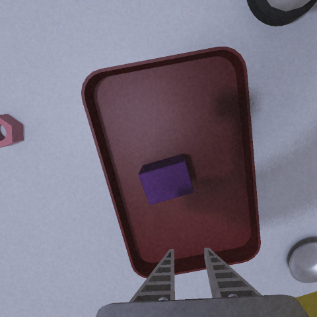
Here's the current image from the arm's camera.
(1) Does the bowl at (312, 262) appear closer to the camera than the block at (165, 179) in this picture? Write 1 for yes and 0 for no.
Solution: 0
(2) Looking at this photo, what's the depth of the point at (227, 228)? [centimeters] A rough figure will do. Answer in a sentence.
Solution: In this image, the depth of the point at (227, 228) is roughly 31 centimeters.
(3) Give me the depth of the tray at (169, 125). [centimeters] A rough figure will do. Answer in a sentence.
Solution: Relative to the camera, the tray at (169, 125) sits at a depth of 27 centimeters.
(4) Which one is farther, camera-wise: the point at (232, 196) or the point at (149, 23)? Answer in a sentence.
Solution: Between the point at (232, 196) and the point at (149, 23), the more distant from the lens is the point at (232, 196).
